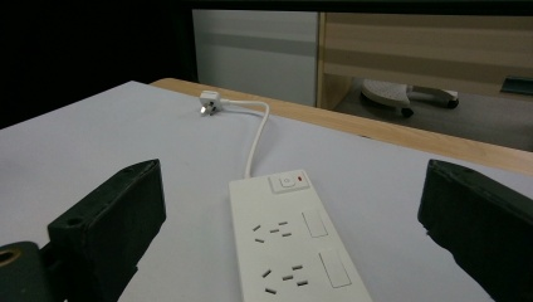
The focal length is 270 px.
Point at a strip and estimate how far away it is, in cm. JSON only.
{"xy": [296, 246], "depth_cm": 21.7}
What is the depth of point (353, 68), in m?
1.362
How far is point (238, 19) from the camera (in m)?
1.515
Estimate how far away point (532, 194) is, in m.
0.280
